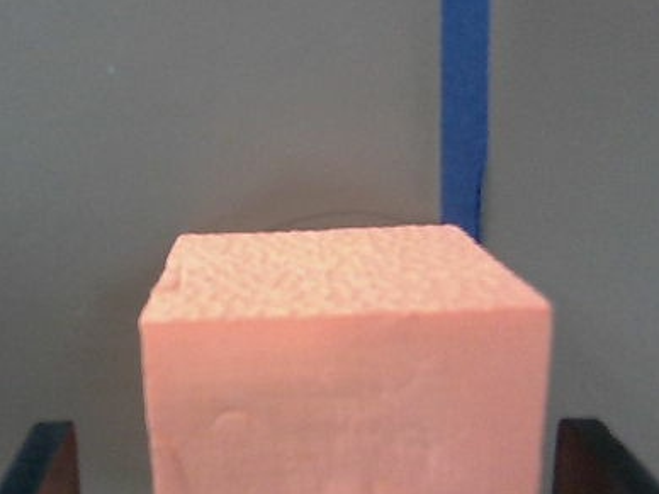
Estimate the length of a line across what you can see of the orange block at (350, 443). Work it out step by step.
True span ≈ 5.8 cm
Opposite edges: (150, 443), (542, 443)
Span in the image = 542 − 150 = 392 px
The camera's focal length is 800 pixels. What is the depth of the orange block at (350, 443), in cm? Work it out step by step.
Depth = focal length × true span / span in the image = 800 × 5.8 / 392 = 11.8 cm
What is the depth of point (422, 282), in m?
0.129
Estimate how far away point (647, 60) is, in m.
0.168
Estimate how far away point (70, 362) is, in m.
0.181
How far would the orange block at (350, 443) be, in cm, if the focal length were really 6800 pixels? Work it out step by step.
Depth = focal length × true span / span in the image = 6800 × 5.8 / 392 = 100.6 cm
